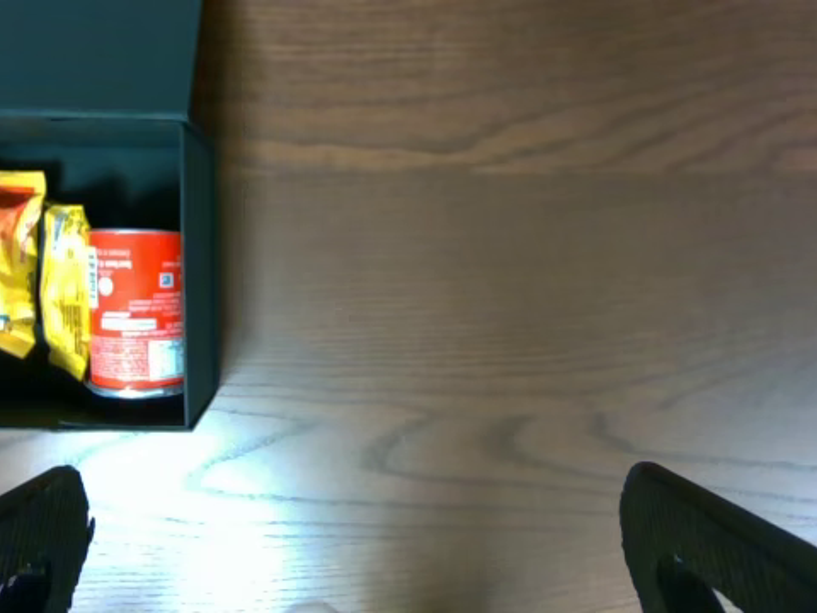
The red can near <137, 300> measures 5 centimeters across.
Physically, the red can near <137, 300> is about 10 centimeters in length.
